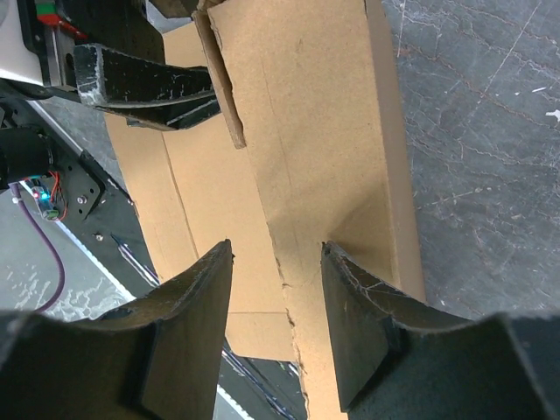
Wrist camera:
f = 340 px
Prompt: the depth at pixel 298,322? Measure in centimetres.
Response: 17.2

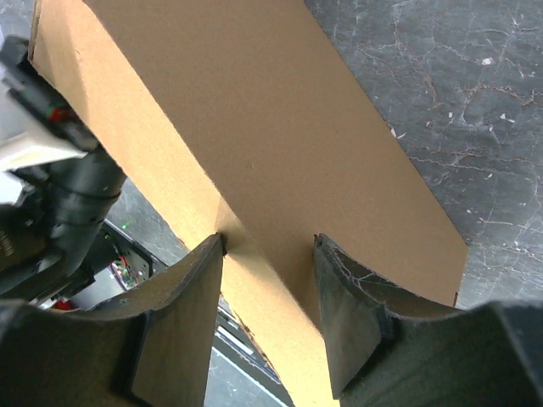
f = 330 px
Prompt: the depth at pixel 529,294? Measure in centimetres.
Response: 26.3

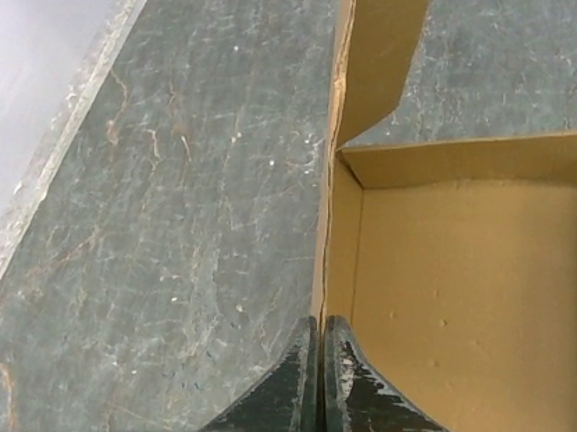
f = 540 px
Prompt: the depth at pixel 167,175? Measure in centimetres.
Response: 55.3

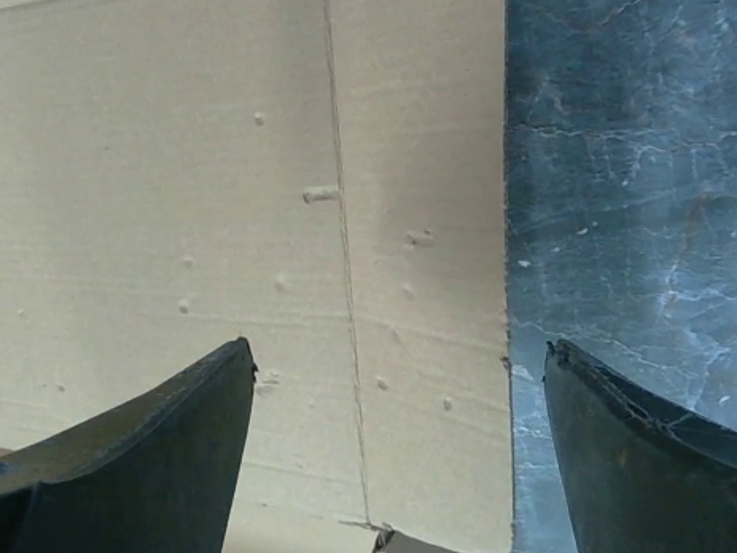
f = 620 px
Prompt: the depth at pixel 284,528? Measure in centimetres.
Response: 34.5

